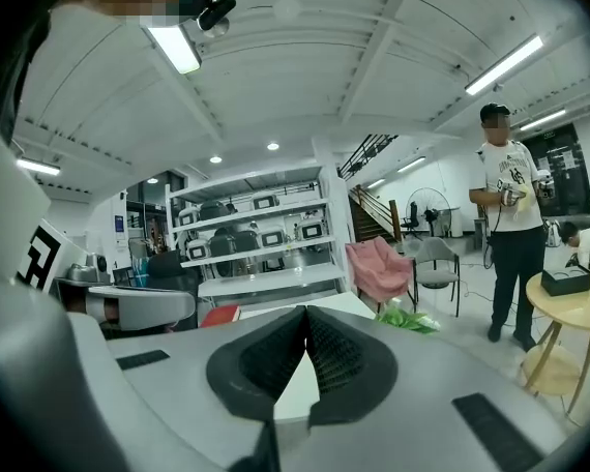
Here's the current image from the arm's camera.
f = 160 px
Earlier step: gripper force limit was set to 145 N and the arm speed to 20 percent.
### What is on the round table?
A black box-like object is on the round wooden table.

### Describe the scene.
A gripper with dark, ridged jaws is in the foreground of a bright indoor room with white walls and ceiling. Behind it are white shelves holding several devices, a pink armchair, a grey chair and a staircase. On the right, a person in a white top and dark trousers stands near a round wooden table, with another person partly in view at the edge.

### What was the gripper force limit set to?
145 N

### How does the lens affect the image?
The wide-angle lens curves the scene and leaves dark corners.

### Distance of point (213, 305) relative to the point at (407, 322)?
Best guess: 9.2 ft.

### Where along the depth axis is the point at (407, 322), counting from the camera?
1.0 ft.

